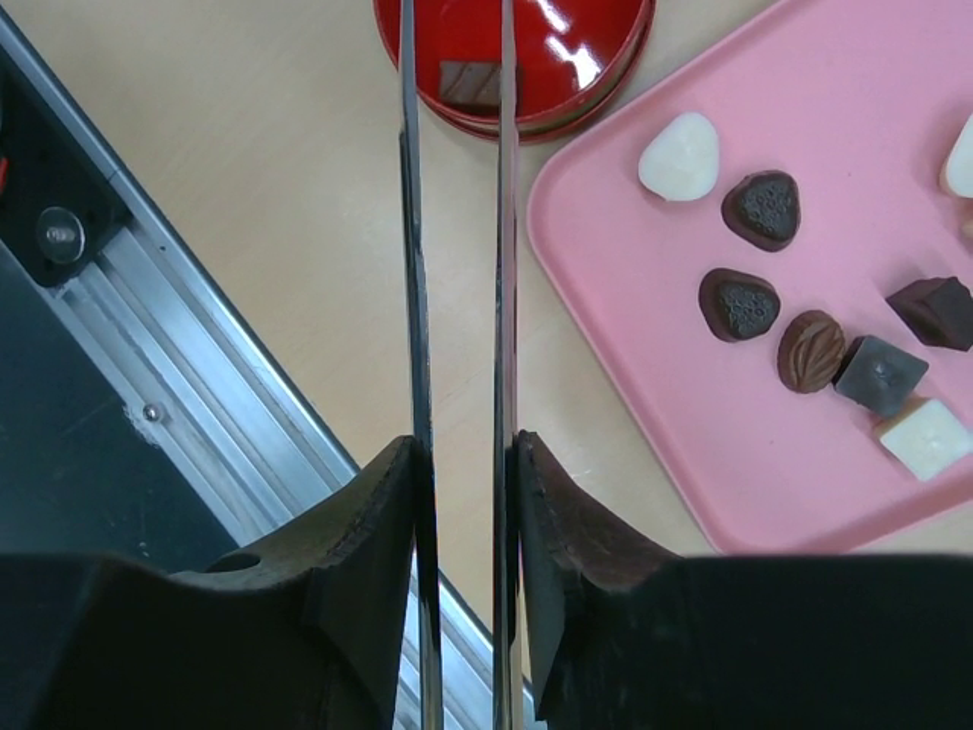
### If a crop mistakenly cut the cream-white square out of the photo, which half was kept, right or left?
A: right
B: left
B

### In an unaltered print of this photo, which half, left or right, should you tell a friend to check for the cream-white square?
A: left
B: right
B

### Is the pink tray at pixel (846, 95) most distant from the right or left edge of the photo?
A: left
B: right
A

